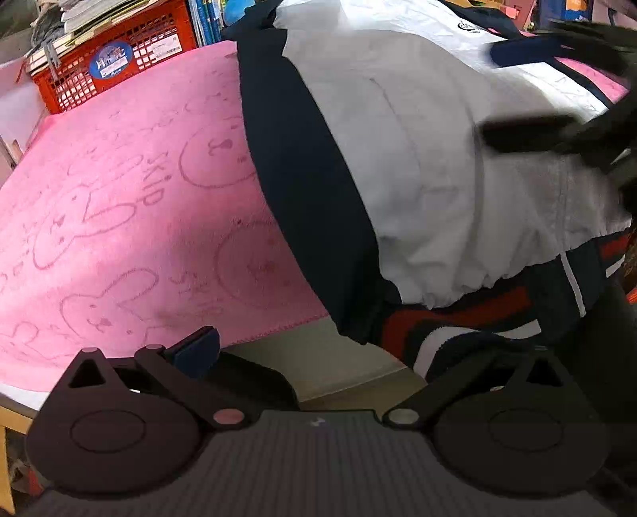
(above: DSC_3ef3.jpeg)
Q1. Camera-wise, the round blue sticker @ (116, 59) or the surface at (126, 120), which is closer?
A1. the surface at (126, 120)

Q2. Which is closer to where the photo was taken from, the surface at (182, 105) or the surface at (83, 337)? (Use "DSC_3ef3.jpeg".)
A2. the surface at (83, 337)

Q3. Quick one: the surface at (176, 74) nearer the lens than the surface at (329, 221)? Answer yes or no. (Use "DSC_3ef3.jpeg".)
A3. no

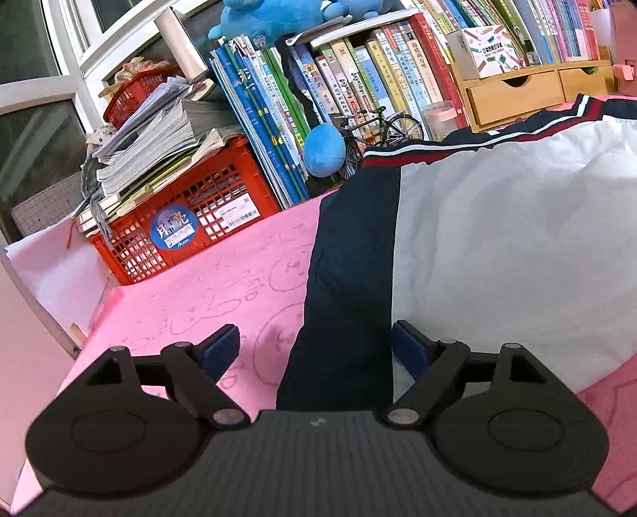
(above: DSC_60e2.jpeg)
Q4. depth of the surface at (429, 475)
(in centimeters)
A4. 4.2 centimeters

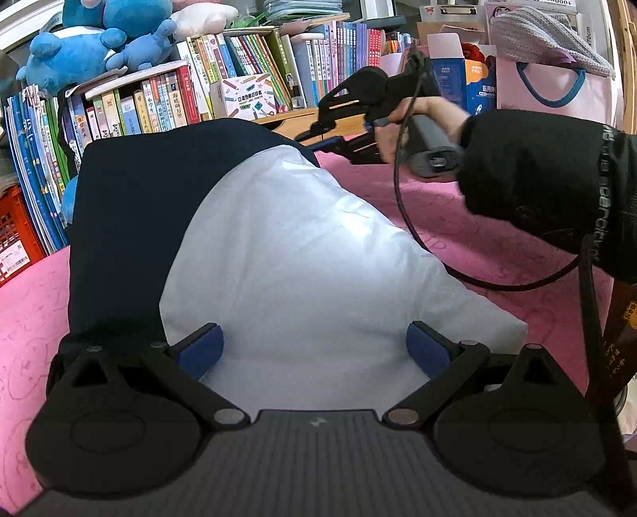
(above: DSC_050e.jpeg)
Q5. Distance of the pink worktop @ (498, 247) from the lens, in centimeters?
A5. 22.0 centimeters

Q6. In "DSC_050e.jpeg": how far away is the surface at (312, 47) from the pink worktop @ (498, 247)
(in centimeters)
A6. 57.0 centimeters

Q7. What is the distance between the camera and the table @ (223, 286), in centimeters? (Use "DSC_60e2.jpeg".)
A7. 31.3 centimeters

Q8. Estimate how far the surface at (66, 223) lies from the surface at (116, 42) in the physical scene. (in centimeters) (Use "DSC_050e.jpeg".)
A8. 32.6 centimeters

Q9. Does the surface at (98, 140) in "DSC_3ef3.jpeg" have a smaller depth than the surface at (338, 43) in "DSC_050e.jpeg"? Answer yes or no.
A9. yes

